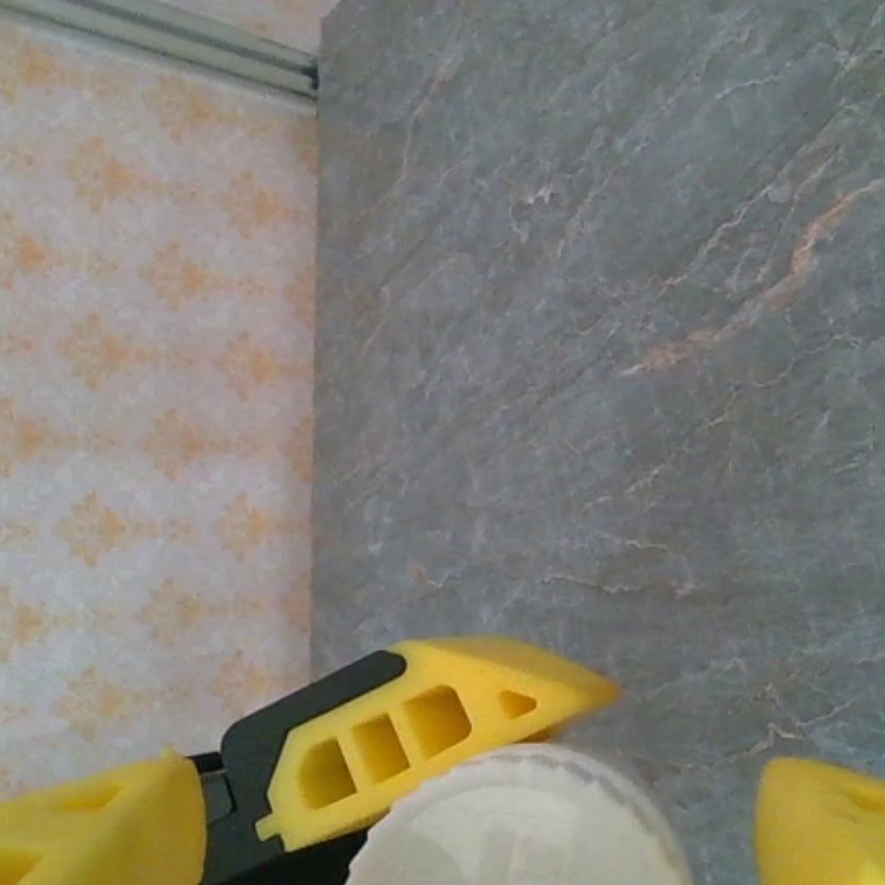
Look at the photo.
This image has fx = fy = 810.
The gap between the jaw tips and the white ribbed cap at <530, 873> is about 0.01 m.
